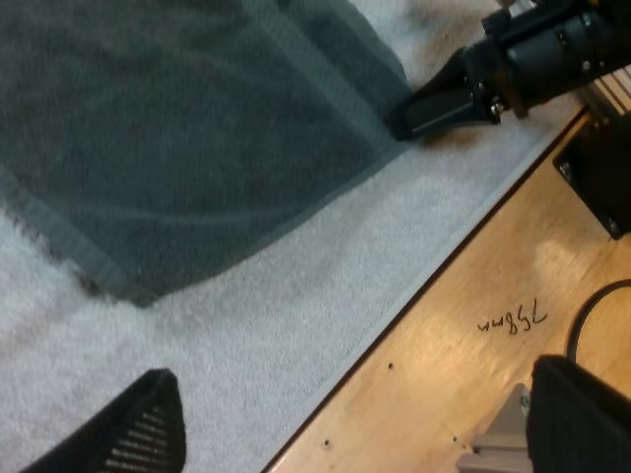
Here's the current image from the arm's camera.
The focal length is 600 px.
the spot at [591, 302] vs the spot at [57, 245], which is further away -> The spot at [591, 302]
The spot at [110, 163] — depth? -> About 0.363 m
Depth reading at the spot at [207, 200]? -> About 0.381 m
